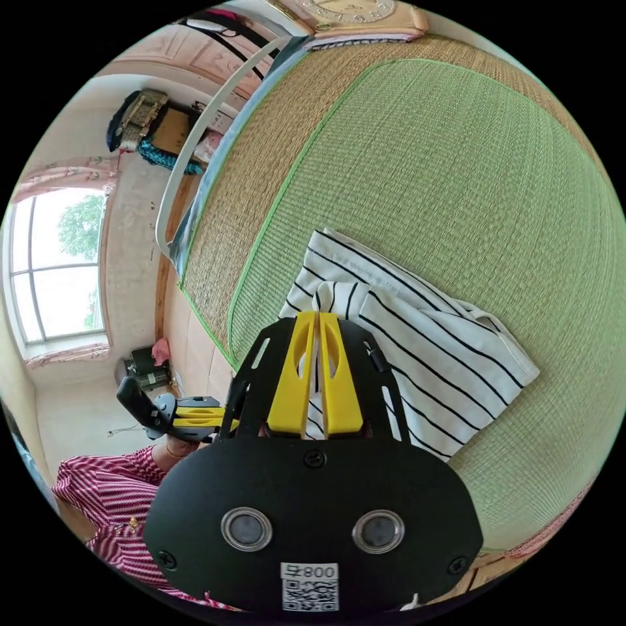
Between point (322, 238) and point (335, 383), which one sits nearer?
point (335, 383)

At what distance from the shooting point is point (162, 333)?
2.16 metres

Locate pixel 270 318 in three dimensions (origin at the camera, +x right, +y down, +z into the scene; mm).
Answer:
(-55, -2, 249)

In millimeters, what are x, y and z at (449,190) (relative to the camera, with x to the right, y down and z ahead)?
(135, -126, 118)

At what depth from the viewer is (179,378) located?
2.03 m

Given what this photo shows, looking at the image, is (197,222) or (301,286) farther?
(197,222)

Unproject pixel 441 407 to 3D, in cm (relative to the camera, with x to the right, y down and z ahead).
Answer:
(12.3, 8.2, 13.2)

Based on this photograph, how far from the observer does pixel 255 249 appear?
25.3cm

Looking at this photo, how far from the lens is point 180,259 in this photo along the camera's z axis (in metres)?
0.40

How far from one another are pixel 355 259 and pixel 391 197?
79mm

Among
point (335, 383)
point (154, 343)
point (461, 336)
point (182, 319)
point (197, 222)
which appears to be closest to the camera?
point (335, 383)

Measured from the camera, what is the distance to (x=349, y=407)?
0.07m

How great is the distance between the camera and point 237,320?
11.27 inches

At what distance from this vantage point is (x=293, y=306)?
0.660 ft

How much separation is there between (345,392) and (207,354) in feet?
5.61

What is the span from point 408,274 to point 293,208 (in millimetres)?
167

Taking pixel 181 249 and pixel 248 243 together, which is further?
pixel 181 249

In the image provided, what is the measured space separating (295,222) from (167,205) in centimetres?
42.1

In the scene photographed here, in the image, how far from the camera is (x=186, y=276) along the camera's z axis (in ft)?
1.27

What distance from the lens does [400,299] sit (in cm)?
14.1

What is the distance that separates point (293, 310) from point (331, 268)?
0.06 meters

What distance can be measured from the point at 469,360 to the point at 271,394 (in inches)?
6.32

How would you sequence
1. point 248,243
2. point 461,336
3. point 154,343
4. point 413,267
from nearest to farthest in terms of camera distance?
point 461,336 → point 413,267 → point 248,243 → point 154,343
